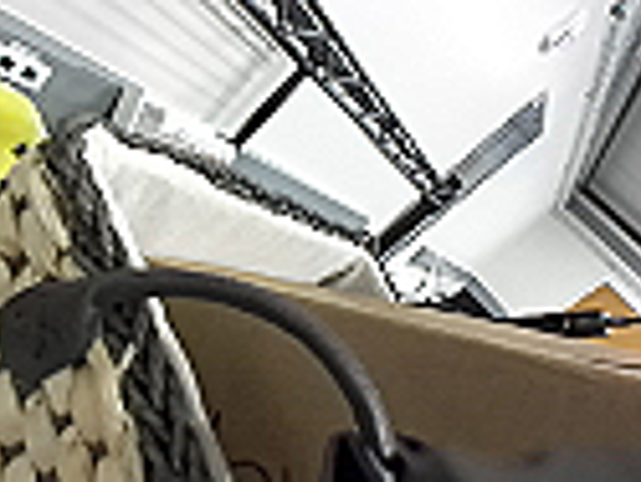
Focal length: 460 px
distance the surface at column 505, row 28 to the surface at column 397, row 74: 0.343 m
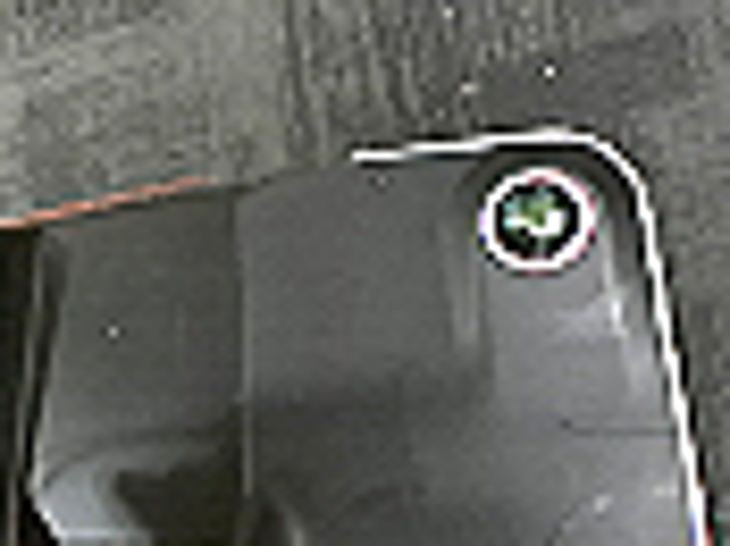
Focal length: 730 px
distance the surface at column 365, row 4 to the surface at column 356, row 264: 0.391 m
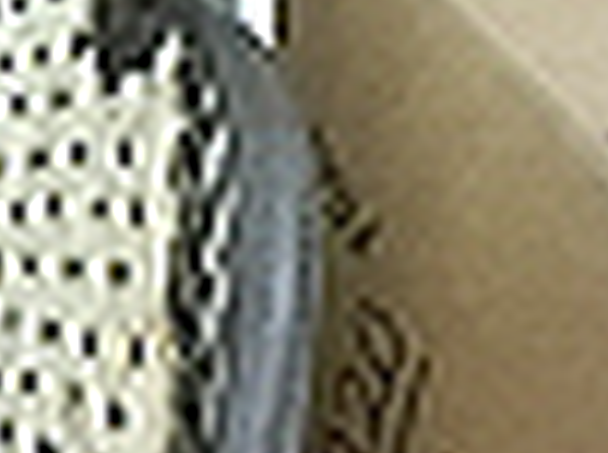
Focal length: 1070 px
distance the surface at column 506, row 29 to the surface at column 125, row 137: 0.092 m
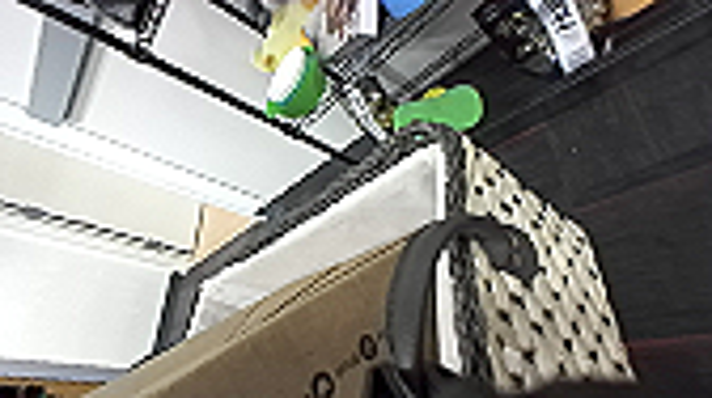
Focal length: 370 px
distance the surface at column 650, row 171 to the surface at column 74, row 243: 3.188 m
